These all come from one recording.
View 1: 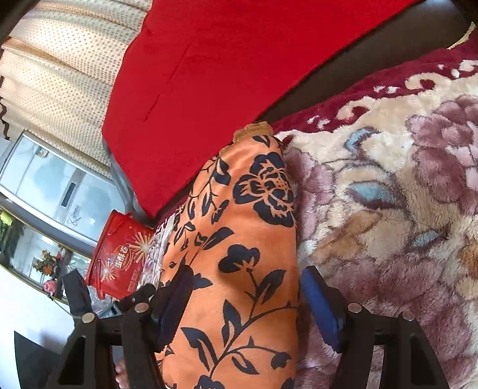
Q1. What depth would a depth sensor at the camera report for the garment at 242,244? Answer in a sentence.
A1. The camera depth at the garment at 242,244 is 0.134m.

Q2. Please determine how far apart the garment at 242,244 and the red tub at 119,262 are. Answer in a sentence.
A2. The estimated distance from the red tub at 119,262 to the garment at 242,244 is 0.621m.

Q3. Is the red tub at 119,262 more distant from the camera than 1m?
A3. no

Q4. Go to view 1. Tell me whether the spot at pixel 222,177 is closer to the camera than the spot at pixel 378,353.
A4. no

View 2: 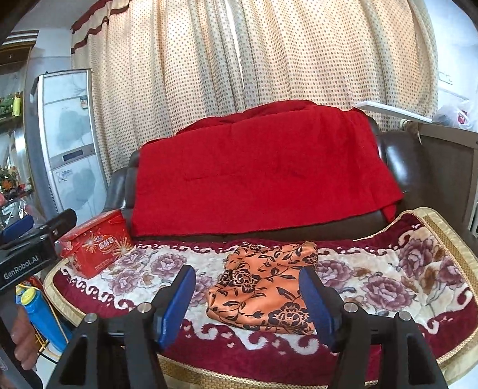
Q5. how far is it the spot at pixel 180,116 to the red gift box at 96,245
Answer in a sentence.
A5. The distance separating the spot at pixel 180,116 and the red gift box at 96,245 is roughly 0.814m.

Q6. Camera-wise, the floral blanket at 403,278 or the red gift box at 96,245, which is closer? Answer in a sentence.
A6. In the comparison between the floral blanket at 403,278 and the red gift box at 96,245, the closer to the camera is the floral blanket.

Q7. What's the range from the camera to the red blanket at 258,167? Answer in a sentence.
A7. From the lens, the red blanket at 258,167 is about 0.755m away.

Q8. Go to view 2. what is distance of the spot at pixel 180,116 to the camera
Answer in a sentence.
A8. The camera sees the spot at pixel 180,116 at a depth of 1.067m.

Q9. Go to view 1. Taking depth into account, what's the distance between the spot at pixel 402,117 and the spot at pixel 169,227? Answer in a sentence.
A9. The direct distance between the spot at pixel 402,117 and the spot at pixel 169,227 works out to 0.511m.

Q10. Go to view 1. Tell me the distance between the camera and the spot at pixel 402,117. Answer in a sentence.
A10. Along the camera's viewing axis, the spot at pixel 402,117 is 0.124m out.

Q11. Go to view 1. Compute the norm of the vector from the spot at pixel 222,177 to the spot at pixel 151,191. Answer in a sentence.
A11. The actual distance between the spot at pixel 222,177 and the spot at pixel 151,191 is close to 0.538m.

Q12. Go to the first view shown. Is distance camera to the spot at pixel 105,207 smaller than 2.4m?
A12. yes

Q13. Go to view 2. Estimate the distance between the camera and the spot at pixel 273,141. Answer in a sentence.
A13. The camera is separated from the spot at pixel 273,141 by 0.747m.

